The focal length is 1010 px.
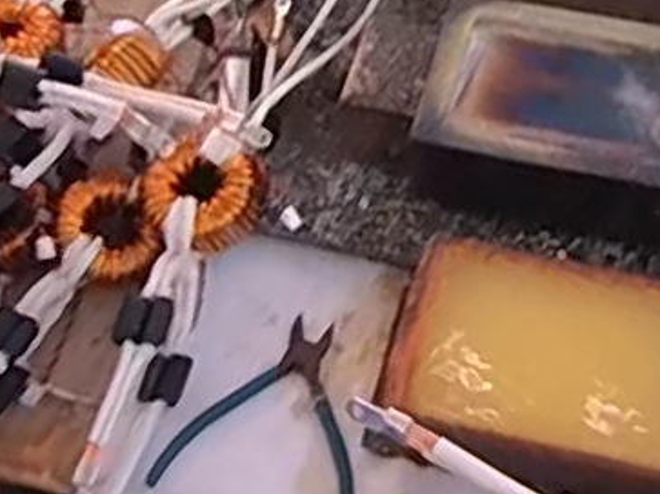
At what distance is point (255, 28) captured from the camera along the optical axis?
2.600 feet

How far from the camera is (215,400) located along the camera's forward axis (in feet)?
2.16

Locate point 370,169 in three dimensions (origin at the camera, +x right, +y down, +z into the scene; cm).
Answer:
(3.0, -5.7, 75.3)

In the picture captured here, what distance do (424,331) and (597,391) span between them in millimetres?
109

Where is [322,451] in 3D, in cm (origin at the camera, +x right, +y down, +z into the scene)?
(-0.4, 12.8, 63.2)

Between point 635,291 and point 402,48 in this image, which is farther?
point 402,48

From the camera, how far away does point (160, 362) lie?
25.77 inches

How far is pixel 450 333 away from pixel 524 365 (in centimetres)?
4.9

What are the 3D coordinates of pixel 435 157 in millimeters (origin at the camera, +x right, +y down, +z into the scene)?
(77, -66, 737)

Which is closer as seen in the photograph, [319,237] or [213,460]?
[213,460]

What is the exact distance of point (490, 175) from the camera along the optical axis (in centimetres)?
72.3

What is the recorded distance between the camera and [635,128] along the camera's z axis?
2.160ft

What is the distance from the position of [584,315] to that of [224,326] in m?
0.24

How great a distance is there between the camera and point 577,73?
2.252ft

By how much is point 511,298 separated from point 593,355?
0.06 meters

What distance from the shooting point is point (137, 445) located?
2.094 ft

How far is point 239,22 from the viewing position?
80.0 cm

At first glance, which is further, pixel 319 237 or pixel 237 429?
pixel 319 237

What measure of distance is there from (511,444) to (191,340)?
0.23 m

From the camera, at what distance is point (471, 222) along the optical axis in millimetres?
726

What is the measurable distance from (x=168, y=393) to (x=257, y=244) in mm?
127
